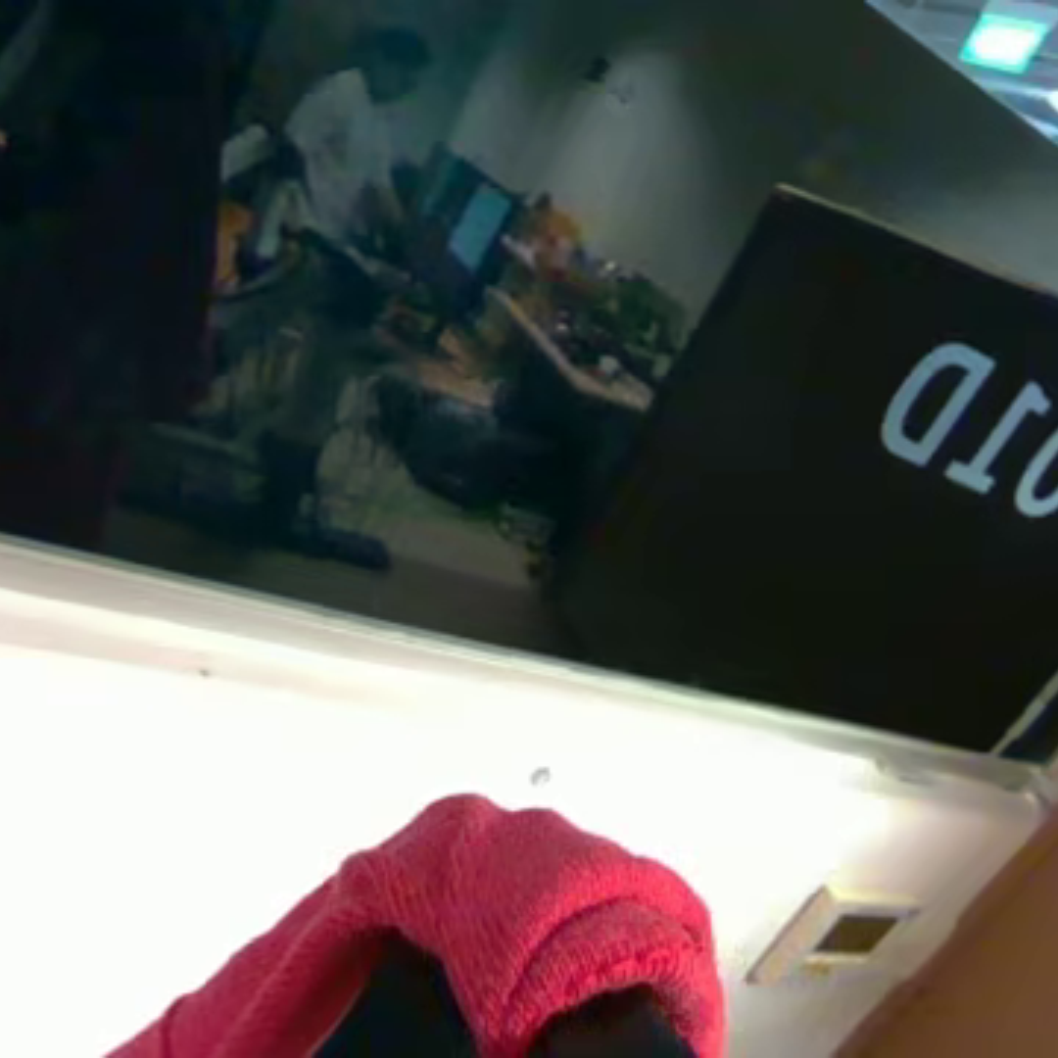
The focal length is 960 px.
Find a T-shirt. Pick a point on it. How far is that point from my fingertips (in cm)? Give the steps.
Where the fingertips would meet: at (504, 868), depth: about 9.5 cm
T-shirt: at (339, 130), depth: about 44.2 cm
Ahead = object depth - fingertip depth = 44.2 - 9.5 = 34.7 cm
Right of the fingertips: about -8.0 cm
Down from the fingertips: about -22.0 cm
Total distance = sqrt(ahead^2 + right^2 + down^2) = sqrt(34.7^2 + (-8.0)^2 + (-22.0)^2) = 41.9 cm
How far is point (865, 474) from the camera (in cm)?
63.6
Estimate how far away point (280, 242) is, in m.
0.46
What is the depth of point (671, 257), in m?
0.52
